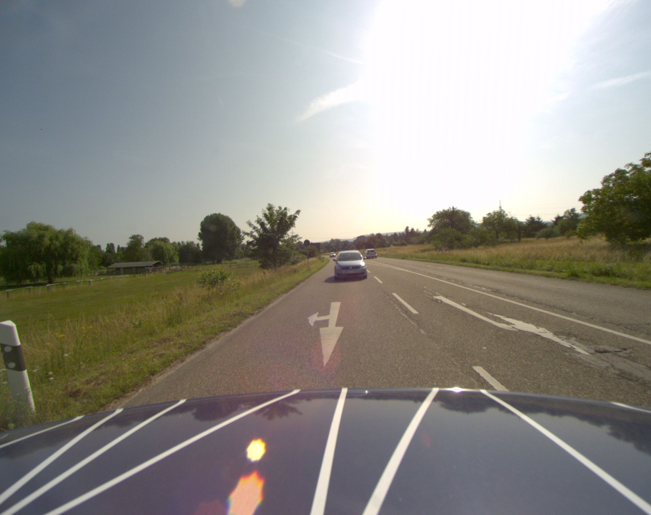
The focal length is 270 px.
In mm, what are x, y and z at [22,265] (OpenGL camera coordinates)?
(-59867, -1508, -58575)

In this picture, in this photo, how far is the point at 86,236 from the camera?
6997 cm

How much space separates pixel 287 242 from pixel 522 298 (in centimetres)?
2039

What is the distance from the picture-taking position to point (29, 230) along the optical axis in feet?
196

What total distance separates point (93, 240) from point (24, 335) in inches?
2698

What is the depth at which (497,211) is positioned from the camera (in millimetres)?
60581

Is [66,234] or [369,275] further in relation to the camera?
[66,234]

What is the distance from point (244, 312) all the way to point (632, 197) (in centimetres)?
2657

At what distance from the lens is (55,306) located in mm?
27772

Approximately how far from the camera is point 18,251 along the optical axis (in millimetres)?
58273

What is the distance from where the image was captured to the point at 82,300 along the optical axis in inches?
1214

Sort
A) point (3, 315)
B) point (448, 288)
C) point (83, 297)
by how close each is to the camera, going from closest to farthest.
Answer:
point (448, 288)
point (3, 315)
point (83, 297)

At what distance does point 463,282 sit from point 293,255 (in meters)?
16.5

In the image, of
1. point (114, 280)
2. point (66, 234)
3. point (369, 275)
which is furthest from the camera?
point (66, 234)

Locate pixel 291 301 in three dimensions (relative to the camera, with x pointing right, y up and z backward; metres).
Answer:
(-1.12, -1.55, -9.56)

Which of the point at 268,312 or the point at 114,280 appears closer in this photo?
the point at 268,312

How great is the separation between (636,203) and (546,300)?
20915 mm

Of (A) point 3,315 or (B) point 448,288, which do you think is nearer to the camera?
(B) point 448,288

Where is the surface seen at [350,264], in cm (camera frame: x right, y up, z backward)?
(153, -38, -1552)

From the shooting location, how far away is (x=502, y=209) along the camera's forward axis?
204 ft

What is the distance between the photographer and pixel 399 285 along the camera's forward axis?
11.8 m

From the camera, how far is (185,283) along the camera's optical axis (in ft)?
140

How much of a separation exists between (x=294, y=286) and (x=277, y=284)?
360 cm
